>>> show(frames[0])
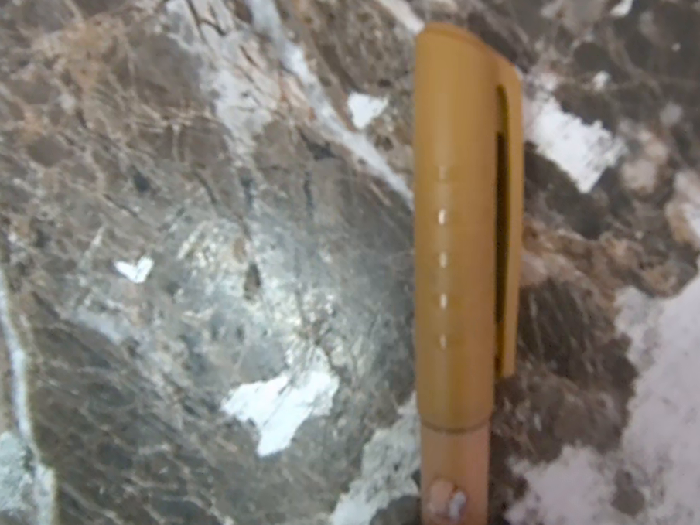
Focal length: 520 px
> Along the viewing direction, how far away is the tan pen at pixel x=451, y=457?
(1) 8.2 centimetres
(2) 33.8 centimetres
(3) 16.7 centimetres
(1) 8.2 centimetres
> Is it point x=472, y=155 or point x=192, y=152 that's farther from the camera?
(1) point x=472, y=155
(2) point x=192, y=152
(2) point x=192, y=152
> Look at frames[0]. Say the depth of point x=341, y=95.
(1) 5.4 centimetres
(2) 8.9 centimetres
(2) 8.9 centimetres
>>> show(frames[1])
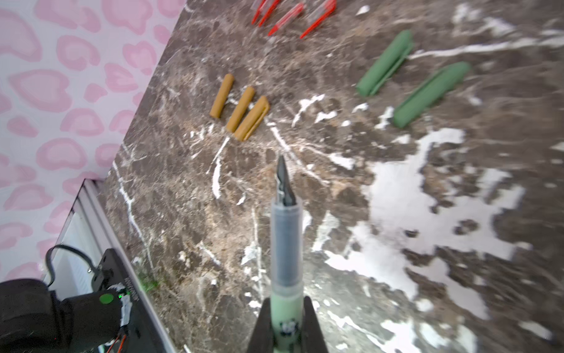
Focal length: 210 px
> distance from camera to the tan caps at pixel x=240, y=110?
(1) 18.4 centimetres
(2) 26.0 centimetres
(2) 26.0 centimetres
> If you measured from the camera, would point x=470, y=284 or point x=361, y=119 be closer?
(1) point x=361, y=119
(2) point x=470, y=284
(2) point x=470, y=284
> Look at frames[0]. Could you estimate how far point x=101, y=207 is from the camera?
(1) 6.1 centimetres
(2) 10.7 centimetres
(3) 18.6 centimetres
(2) 10.7 centimetres
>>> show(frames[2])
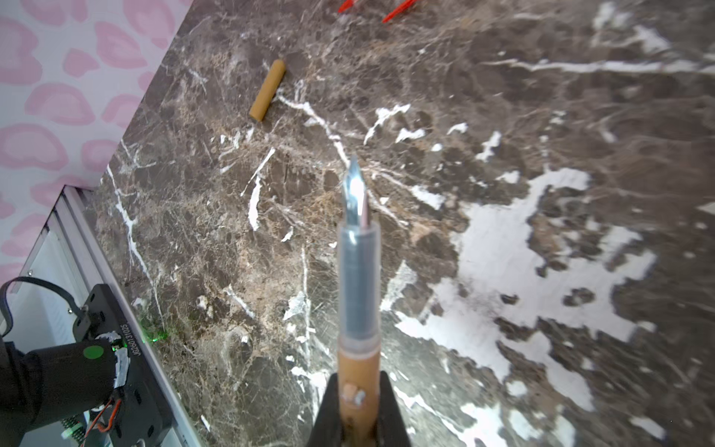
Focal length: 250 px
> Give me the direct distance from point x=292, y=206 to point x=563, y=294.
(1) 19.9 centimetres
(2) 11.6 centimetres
(1) 19.9 centimetres
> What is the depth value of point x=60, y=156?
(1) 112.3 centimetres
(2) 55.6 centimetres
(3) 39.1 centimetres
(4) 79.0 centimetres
(3) 39.1 centimetres
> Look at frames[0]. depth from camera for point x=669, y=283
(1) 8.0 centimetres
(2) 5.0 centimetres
(1) 8.0 centimetres
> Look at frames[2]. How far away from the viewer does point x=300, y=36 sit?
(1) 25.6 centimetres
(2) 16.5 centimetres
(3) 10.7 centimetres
(1) 25.6 centimetres
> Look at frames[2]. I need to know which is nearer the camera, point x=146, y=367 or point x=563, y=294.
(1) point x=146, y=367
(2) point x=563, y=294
(2) point x=563, y=294
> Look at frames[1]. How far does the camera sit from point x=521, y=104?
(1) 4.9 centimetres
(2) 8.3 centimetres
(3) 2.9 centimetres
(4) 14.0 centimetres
(4) 14.0 centimetres
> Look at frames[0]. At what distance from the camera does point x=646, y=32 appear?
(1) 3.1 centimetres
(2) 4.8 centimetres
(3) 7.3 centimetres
(3) 7.3 centimetres
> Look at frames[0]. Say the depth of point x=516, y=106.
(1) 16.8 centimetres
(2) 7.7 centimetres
(2) 7.7 centimetres
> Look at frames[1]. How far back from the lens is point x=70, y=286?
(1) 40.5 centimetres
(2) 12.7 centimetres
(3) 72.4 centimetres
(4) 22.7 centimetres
(1) 40.5 centimetres
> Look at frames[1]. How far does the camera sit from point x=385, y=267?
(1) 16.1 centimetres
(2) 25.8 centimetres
(1) 16.1 centimetres
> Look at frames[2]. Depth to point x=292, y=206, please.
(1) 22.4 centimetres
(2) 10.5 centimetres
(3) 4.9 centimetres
(1) 22.4 centimetres
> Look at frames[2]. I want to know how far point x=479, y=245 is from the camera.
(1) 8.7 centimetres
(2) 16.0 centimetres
(2) 16.0 centimetres
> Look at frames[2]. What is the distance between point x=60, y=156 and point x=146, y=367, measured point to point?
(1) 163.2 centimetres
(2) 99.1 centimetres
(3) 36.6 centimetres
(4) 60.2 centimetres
(3) 36.6 centimetres
